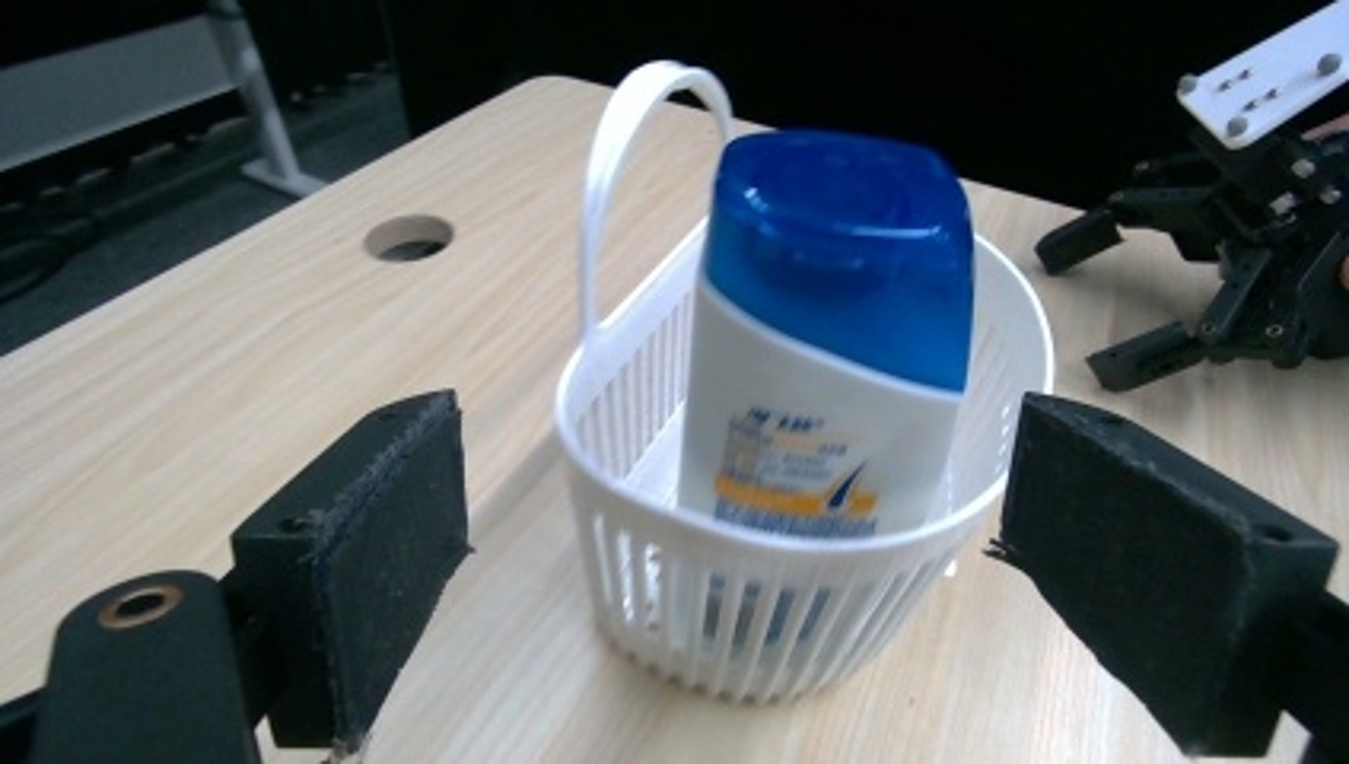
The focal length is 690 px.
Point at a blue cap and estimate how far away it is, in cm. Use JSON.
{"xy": [841, 233], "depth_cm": 10.6}
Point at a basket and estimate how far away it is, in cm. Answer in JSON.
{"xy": [755, 612], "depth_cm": 16.7}
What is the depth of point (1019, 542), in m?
0.096
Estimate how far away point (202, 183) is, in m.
1.614
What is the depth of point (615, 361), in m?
0.199
